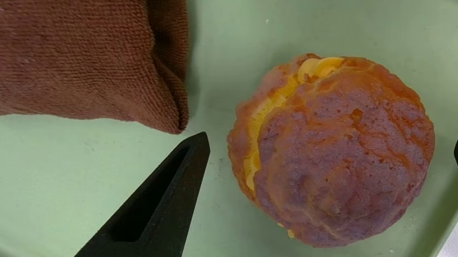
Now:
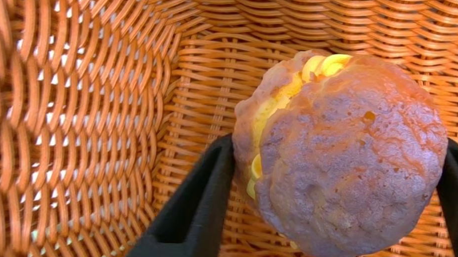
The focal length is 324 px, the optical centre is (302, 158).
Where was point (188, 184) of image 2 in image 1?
on the gripper
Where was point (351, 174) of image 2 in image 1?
moved
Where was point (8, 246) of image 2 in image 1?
out of view
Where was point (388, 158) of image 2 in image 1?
moved
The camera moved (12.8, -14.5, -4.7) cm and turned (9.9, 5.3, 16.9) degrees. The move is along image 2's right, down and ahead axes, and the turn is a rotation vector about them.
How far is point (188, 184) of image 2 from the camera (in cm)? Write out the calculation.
Match in image 1: it moves with the camera, so can't triangulate
Depth by eye ≈ 9.7 cm
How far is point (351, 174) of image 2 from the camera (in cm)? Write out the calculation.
Match in image 1: it moved, so can't triangulate
Depth by eye ≈ 8.8 cm
